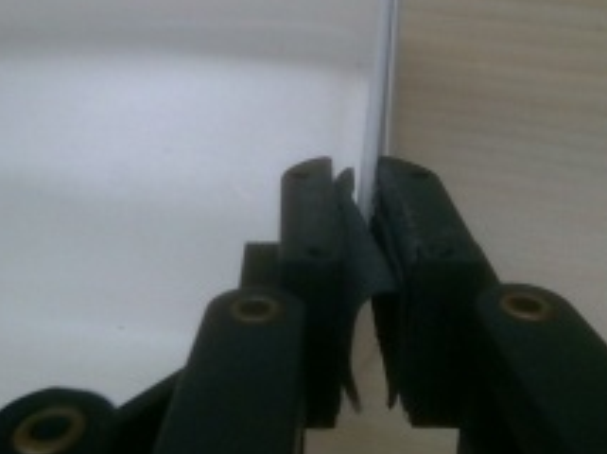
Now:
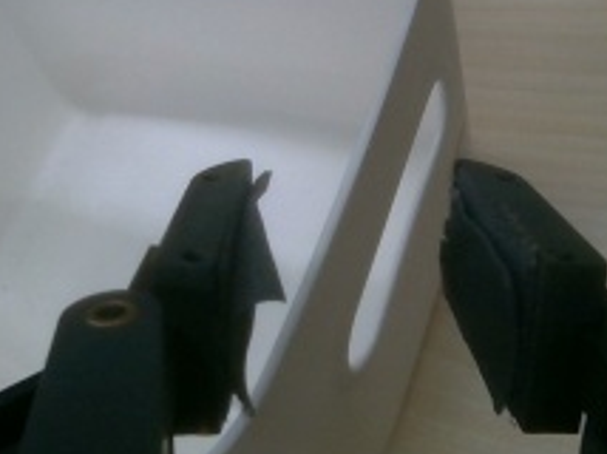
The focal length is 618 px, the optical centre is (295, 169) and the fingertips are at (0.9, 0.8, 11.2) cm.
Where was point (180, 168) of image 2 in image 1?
[78, 110]
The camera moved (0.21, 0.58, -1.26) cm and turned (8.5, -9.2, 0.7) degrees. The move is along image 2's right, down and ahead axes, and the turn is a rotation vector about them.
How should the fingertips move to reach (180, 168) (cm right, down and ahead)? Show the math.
In image 1: (78, 110)
Lens distortion: too large to triangulate
Estimated depth: about 31.8 cm
Right of the camera = (x - centre x) * depth / focal length = (180 - 295) * 31.8 / 618 = -5.9 cm
Down from the camera = (y - centre y) * depth / focal length = (168 - 169) * 31.8 / 618 = -0.1 cm
Offset = (right, down, depth) - fingertips = (-5.9, -0.1, 31.8) - (0.9, 0.8, 11.2) = (-6.8, -0.9, 20.6) cm
Between the fingers? no
